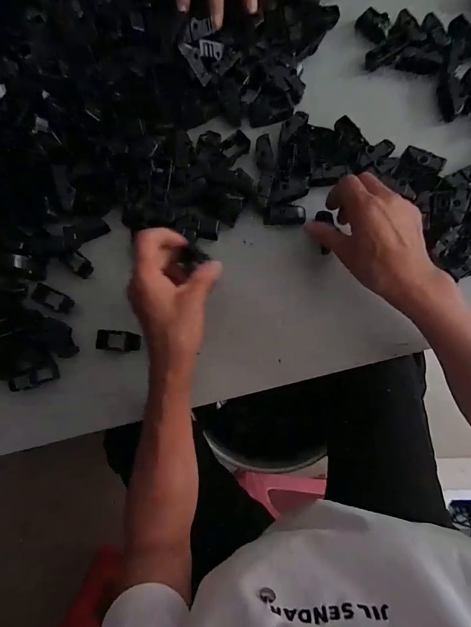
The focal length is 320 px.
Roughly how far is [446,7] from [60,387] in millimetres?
620

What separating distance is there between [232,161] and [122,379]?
281mm

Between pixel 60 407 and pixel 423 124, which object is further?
pixel 423 124

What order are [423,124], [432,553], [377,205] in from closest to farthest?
[432,553] < [377,205] < [423,124]

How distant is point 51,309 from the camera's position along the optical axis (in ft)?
1.175

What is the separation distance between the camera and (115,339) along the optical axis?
35.3cm

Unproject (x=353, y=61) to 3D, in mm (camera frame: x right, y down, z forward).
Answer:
(134, -292, 404)

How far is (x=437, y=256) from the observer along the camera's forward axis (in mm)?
361

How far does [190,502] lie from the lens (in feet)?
1.101

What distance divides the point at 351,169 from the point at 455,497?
64.6 centimetres

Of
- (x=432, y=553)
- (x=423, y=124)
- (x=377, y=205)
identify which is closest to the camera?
(x=432, y=553)

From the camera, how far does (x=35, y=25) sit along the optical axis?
401 millimetres

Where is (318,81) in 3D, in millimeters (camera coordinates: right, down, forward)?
(92, -269, 398)

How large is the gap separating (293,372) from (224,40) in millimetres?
397

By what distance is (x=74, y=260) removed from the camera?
1.188ft

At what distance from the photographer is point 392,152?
381mm

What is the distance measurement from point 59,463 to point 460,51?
0.719 metres

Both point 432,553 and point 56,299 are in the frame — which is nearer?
point 432,553

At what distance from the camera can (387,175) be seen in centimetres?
37.4

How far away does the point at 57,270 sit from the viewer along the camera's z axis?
1.181 ft

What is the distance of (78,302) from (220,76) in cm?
31.1

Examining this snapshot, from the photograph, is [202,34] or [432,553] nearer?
[432,553]

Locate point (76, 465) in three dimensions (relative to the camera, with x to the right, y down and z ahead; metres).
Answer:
(-0.242, 0.231, 0.459)
